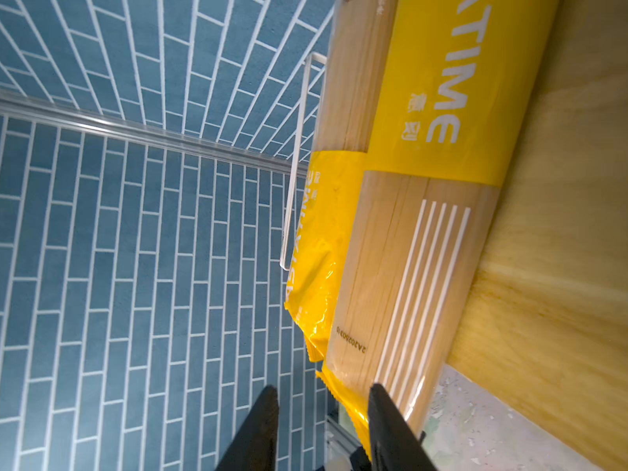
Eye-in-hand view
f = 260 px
How much reach is still needed along the approach axis to get level with the wide PASTATIME bag at (465, 53) (inches)? No need to be exact.
3 inches
Need the left-right offset of the wide PASTATIME bag at (465, 53) wrt the fingertips.
(1) right 3 inches
(2) left 3 inches
1
How far is the wide PASTATIME bag at (465, 53) from the tool's pointing line, up or down, in the wrist camera image?
(1) up 4 inches
(2) down 4 inches
1
